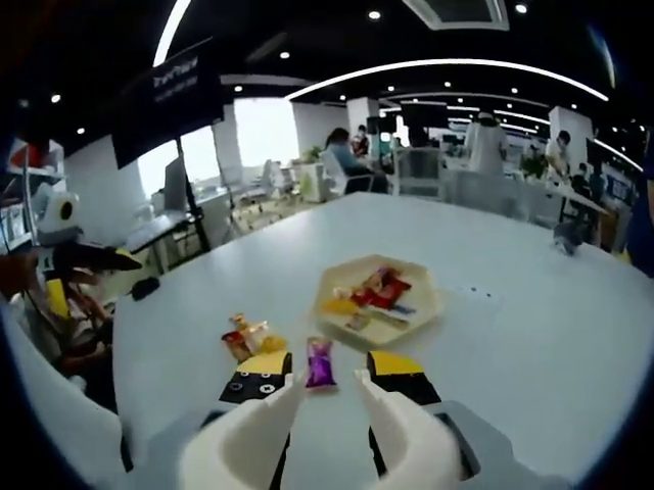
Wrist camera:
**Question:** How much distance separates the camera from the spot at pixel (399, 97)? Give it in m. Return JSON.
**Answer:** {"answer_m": 4.89}

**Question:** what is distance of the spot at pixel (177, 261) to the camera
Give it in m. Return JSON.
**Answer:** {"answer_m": 2.24}

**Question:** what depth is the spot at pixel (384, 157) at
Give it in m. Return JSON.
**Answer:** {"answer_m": 3.55}

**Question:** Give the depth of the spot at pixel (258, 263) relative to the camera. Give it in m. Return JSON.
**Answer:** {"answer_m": 0.52}

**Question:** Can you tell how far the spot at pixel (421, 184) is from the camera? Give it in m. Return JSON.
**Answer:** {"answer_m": 1.78}

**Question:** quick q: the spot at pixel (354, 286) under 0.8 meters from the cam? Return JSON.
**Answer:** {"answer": true}

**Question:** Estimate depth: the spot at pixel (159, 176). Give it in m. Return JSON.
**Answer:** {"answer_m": 2.95}

